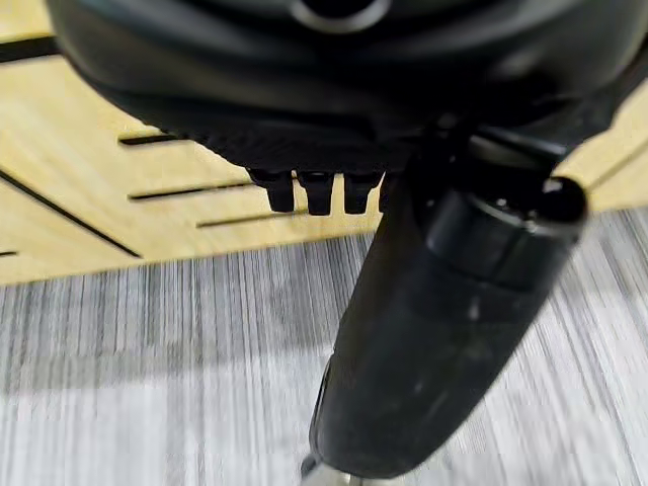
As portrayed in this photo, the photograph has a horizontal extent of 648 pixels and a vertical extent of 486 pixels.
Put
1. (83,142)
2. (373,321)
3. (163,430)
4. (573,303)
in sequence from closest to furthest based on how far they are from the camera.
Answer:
1. (373,321)
2. (83,142)
3. (163,430)
4. (573,303)

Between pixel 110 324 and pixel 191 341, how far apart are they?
0.16 metres

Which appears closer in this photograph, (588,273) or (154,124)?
(154,124)

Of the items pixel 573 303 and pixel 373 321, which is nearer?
pixel 373 321

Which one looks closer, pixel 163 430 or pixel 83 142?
pixel 83 142

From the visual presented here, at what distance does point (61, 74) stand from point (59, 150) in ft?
0.27

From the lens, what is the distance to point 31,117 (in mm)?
235

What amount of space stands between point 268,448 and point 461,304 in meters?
0.58

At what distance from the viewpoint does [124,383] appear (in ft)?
1.78

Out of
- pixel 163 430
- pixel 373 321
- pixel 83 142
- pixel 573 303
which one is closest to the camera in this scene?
pixel 373 321

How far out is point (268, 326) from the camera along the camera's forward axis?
23.65 inches

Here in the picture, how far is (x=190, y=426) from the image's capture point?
52.3 centimetres

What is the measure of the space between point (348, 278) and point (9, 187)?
505mm

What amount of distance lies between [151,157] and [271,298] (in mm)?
377

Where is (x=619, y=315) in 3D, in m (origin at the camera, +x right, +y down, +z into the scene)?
(0.581, 0.125, 0.642)

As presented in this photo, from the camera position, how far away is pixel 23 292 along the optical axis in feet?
1.58

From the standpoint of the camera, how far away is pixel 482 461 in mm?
521

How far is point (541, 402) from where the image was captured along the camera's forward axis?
1.854 feet

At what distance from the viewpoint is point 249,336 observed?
23.28 inches

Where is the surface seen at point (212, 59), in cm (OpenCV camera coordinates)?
(-1.8, -2.8, 4.4)

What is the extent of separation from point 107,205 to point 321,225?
27.7cm

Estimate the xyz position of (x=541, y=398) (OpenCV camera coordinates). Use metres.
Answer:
(0.369, 0.263, 0.568)

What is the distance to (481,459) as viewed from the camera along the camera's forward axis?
0.52 meters
